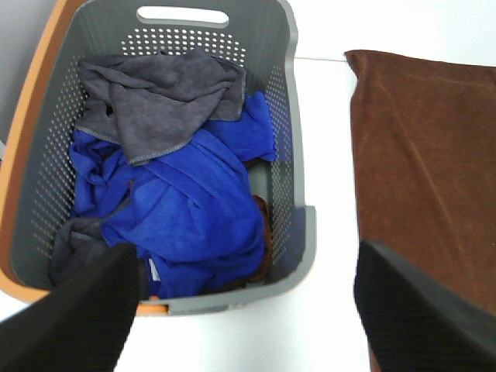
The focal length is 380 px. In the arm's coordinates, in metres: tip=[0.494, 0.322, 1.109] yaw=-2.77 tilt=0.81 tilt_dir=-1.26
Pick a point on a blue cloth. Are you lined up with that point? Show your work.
Blue cloth: pixel (191, 218)
Spot straight below the gripper: (216, 329)
Error right in the image ≈ -0.036 m
Error up in the image ≈ 0.113 m
Image right, in the arm's axes = (cos(yaw), sin(yaw)) = (cos(-2.77), sin(-2.77)) = (-0.932, -0.363)
Image up, in the arm's axes = (-sin(yaw), cos(yaw)) = (0.363, -0.932)
Move = error right × image right + error up × image up = -0.036 × (-0.932, -0.363) + 0.113 × (0.363, -0.932) = (0.075, -0.092) m
New position = tip + move = (0.494, 0.322) + (0.075, -0.092) = (0.569, 0.230) m
Distance to move = √(0.075² + (-0.092)²) = 0.119 m
Lined up (within 0.02 m)? 0.119 ≥ 0.02, so no
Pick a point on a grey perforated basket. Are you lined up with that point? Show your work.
Grey perforated basket: pixel (257, 39)
Spot straight below the gripper: (216, 329)
Error right in the image ≈ 0.037 m
Error up in the image ≈ 0.357 m
Image right, in the arm's axes = (cos(yaw), sin(yaw)) = (cos(-2.77), sin(-2.77)) = (-0.932, -0.363)
Image up, in the arm's axes = (-sin(yaw), cos(yaw)) = (0.363, -0.932)
Move = error right × image right + error up × image up = 0.037 × (-0.932, -0.363) + 0.357 × (0.363, -0.932) = (0.095, -0.346) m
New position = tip + move = (0.494, 0.322) + (0.095, -0.346) = (0.589, -0.024) m
Distance to move = √(0.095² + (-0.346)²) = 0.359 m
Lined up (within 0.02 m)? 0.359 ≥ 0.02, so no
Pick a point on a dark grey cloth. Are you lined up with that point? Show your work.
Dark grey cloth: pixel (149, 102)
Spot straight below the gripper: (216, 329)
Error right in the image ≈ -0.101 m
Error up in the image ≈ 0.267 m
Image right, in the arm's axes = (cos(yaw), sin(yaw)) = (cos(-2.77), sin(-2.77)) = (-0.932, -0.363)
Image up, in the arm's axes = (-sin(yaw), cos(yaw)) = (0.363, -0.932)
Move = error right × image right + error up × image up = -0.101 × (-0.932, -0.363) + 0.267 × (0.363, -0.932) = (0.191, -0.212) m
New position = tip + move = (0.494, 0.322) + (0.191, -0.212) = (0.685, 0.110) m
Distance to move = √(0.191² + (-0.212)²) = 0.285 m
Lined up (within 0.02 m)? 0.285 ≥ 0.02, so no
